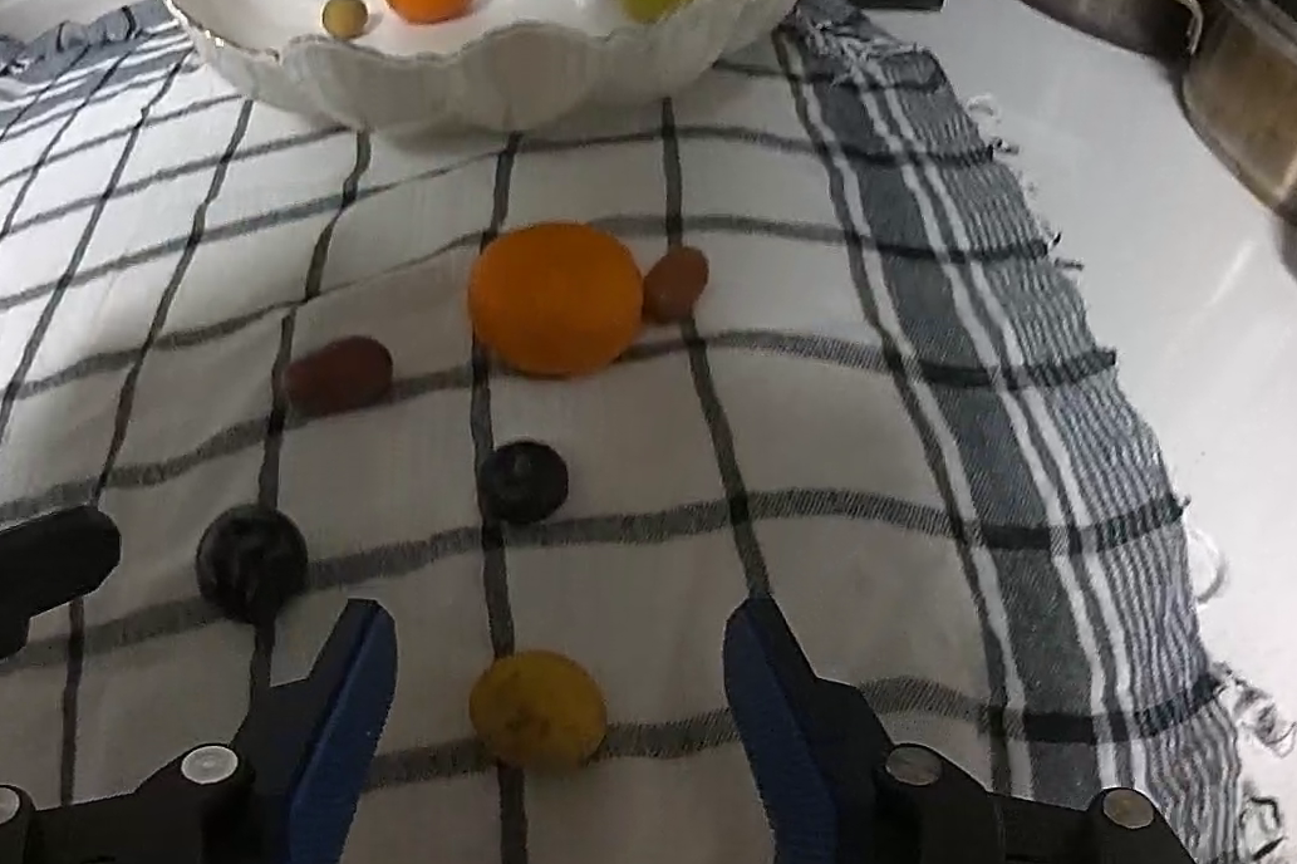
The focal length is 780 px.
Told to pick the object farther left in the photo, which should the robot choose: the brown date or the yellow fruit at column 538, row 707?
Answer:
the brown date
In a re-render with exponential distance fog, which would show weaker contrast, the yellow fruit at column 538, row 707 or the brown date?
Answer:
the brown date
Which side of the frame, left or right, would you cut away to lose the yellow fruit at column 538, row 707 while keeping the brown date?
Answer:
right
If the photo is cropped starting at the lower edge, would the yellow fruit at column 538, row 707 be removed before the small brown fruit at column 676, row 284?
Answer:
yes
